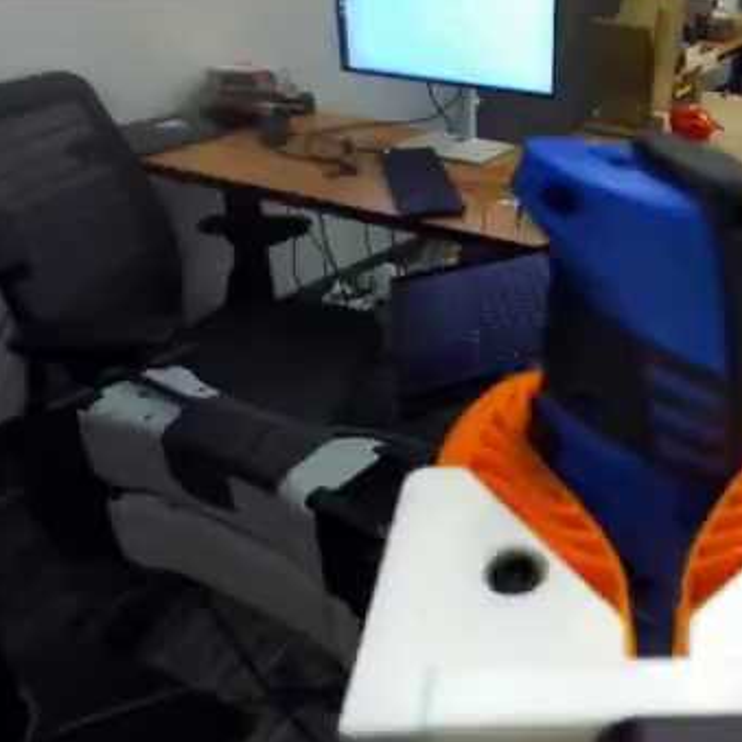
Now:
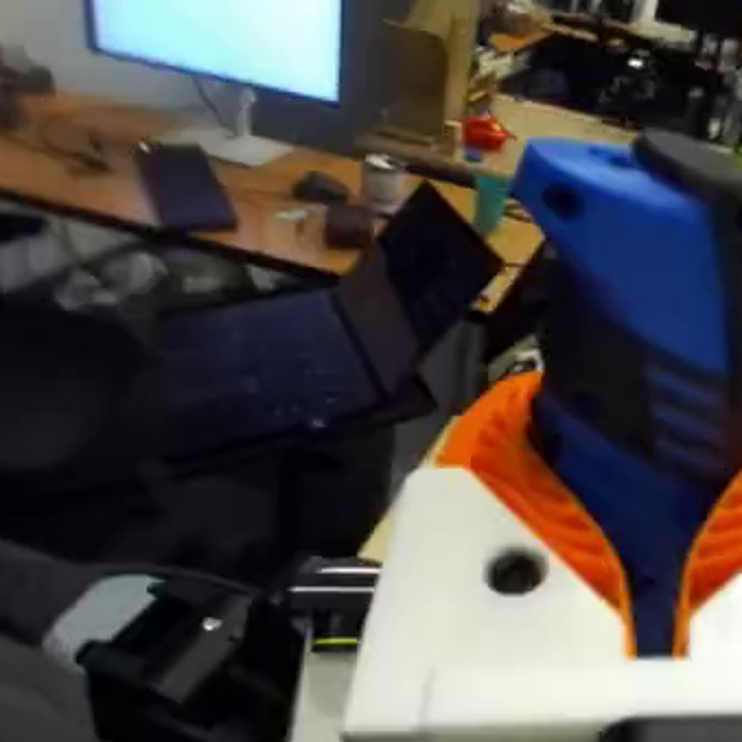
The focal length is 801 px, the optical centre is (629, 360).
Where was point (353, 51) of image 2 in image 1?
[566, 50]
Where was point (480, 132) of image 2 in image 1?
[687, 122]
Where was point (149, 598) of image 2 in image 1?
[374, 457]
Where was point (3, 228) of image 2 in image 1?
[276, 230]
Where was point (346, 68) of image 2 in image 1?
[560, 65]
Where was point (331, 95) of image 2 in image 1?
[545, 88]
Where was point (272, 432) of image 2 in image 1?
[493, 374]
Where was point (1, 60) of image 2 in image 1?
[275, 88]
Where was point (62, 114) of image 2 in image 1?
[322, 130]
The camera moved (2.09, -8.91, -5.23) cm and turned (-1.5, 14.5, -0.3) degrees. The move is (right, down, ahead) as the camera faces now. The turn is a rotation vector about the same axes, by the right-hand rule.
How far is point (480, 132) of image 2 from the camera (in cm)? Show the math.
Match in image 1: (687, 122)
Lens distortion: small
Without the rotation = (687, 122) rotated by (1.5, -14.5, 0.3) degrees = (484, 95)
Disparity in y = 95 - 132 = -37 px
Pixels from centre = 95 - 360 = -265 px
Depth = (focal length × move down - pixels from centre × move ahead) / disparity = (801 × (-8.91) - (-265) × (-5.23)) / (-37) = (-7136.91 - 1385.95) / (-37) = -8522.86 / (-37) = 230.3 cm
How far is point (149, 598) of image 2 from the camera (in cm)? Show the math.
Match in image 1: (374, 457)
Lens distortion: small
Without the rotation = (374, 457) rotated by (1.5, -14.5, 0.3) degrees = (126, 444)
Disparity in y = 444 - 598 = -154 px
Pixels from centre = 444 - 360 = 84 px
Depth = (focal length × move down - pixels from centre × move ahead) / disparity = (801 × (-8.91) - 84 × (-5.23)) / (-154) = (-7136.91 - (-439.32)) / (-154) = -6697.59 / (-154) = 43.5 cm
